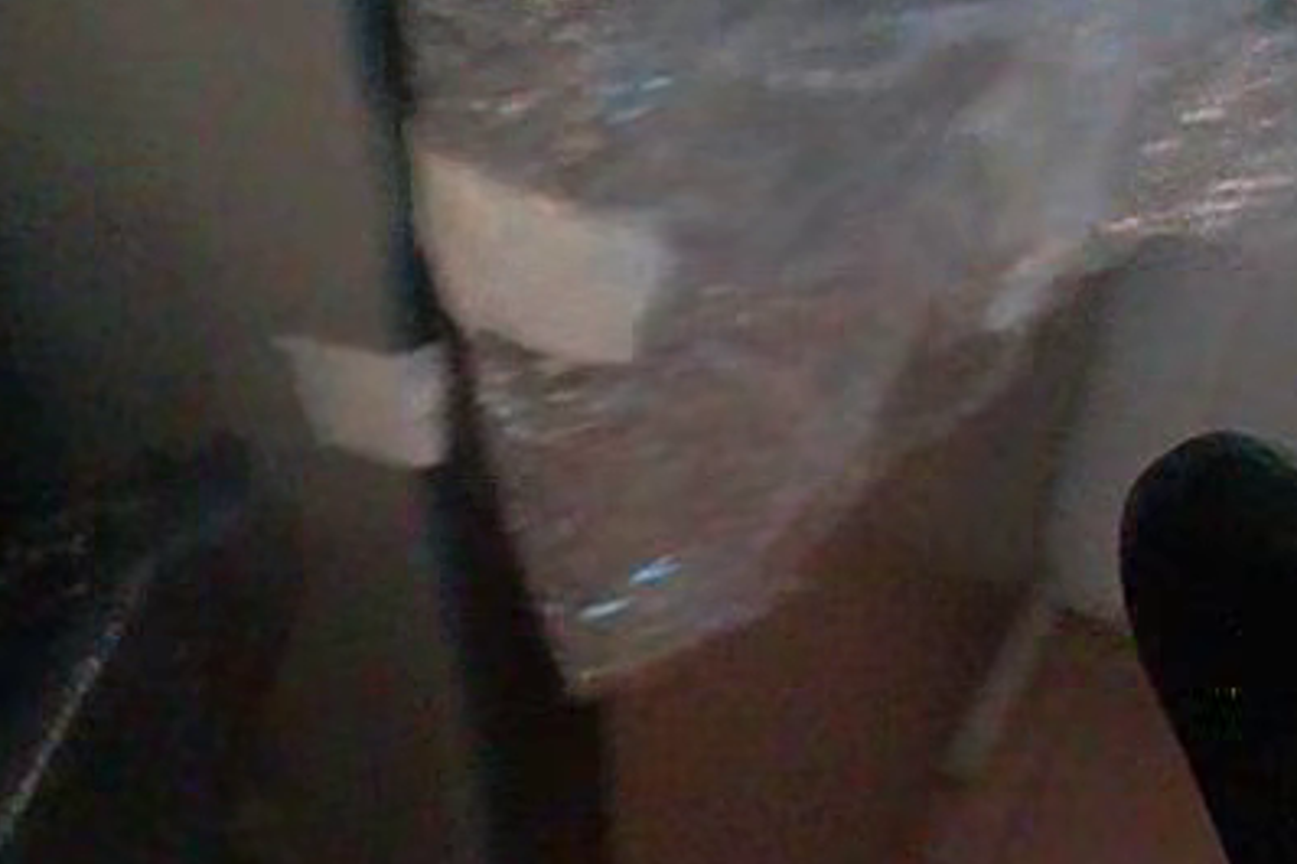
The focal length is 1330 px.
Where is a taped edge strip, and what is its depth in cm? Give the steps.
Location: (562, 278)
Opposite edges: (422, 232), (652, 303)
Size in the image = √((652 − 422)² + (303 − 232)²) = 241 px
Physical size ≈ 5.3 cm
Distance = focal length × physical size / size in the image = 1330 × 5.3 / 241 = 29.2 cm
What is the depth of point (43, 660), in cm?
6.7
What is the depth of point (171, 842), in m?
0.08
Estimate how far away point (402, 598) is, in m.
0.40
